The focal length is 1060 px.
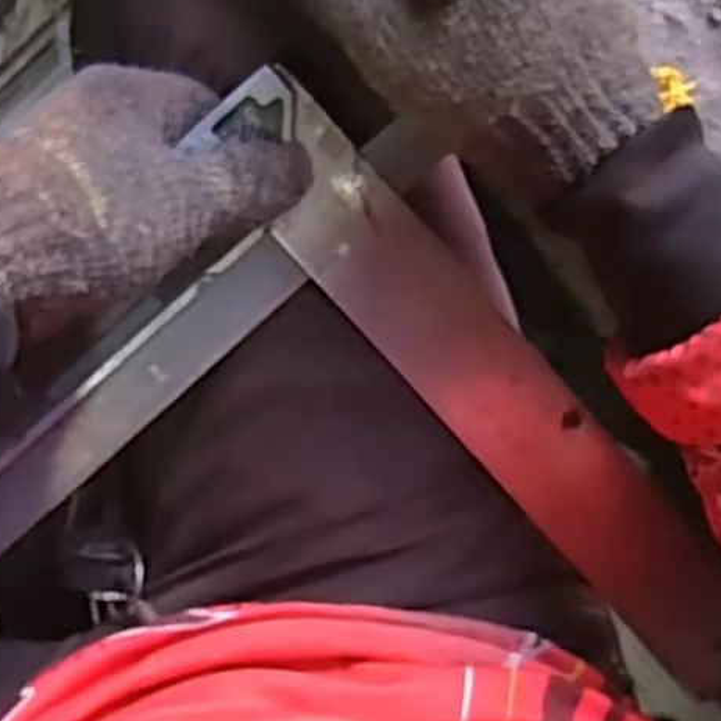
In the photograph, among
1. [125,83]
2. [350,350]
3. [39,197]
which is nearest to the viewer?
[39,197]

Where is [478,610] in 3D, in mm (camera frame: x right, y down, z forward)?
(45, 94, 411)

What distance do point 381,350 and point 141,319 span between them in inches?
3.51

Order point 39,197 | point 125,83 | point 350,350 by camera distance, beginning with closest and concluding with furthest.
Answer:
point 39,197, point 125,83, point 350,350

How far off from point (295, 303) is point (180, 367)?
0.162 feet

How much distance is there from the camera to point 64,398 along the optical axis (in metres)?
0.389

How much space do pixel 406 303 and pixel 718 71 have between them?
282mm

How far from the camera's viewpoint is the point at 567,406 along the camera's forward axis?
40.7 centimetres

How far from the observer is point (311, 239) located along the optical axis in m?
0.388

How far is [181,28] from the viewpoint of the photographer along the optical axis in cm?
39.3

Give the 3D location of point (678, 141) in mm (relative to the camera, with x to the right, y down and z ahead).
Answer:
(96, -66, 315)

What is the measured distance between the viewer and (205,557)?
42.6cm

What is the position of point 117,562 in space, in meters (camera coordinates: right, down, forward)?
(-0.102, 0.084, 0.455)

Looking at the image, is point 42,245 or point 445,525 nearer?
point 42,245

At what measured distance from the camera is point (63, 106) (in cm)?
32.8

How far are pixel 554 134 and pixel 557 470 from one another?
147 millimetres

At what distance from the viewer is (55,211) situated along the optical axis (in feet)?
0.994

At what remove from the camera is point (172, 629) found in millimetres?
400

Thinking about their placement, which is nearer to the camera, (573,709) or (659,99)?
(659,99)

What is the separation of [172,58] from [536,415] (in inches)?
7.63

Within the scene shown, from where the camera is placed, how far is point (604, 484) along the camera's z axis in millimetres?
415

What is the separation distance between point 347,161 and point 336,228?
0.025 metres

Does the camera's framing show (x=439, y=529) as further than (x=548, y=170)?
Yes
